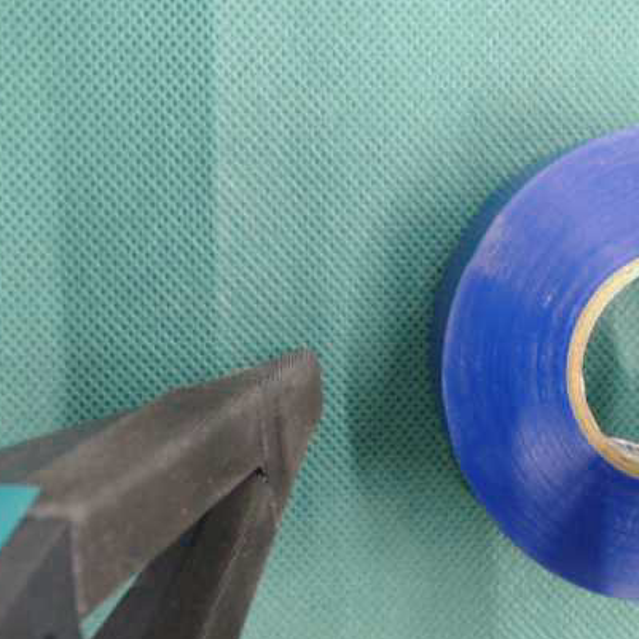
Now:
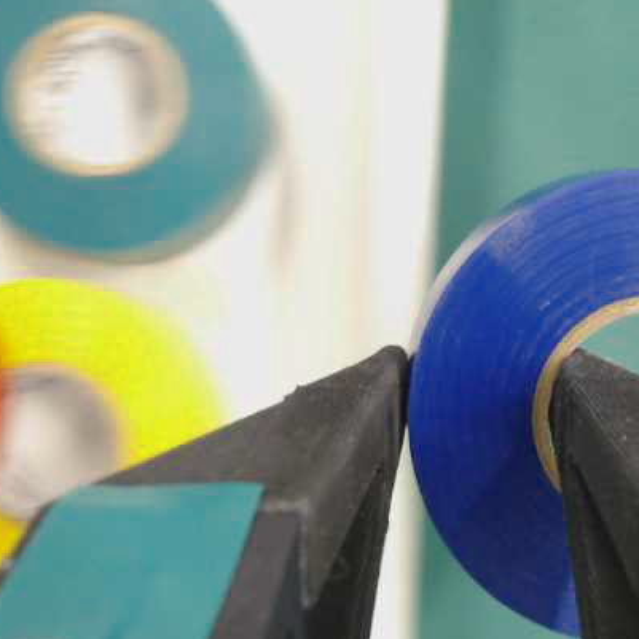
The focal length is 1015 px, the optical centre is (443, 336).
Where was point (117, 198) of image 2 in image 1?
out of view
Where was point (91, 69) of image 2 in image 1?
out of view
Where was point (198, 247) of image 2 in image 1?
out of view
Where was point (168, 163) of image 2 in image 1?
out of view
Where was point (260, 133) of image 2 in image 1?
out of view
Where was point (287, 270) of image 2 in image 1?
out of view
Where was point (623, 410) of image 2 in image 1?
on the gripper
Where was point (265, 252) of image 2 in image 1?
out of view
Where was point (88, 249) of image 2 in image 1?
out of view
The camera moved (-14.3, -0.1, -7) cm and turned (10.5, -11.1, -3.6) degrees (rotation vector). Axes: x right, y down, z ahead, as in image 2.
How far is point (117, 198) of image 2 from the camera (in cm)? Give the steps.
In image 1: out of view, so can't triangulate
Depth by eye ≈ 22.6 cm
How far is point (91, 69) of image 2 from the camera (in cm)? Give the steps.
In image 1: out of view, so can't triangulate
Depth by eye ≈ 23.0 cm
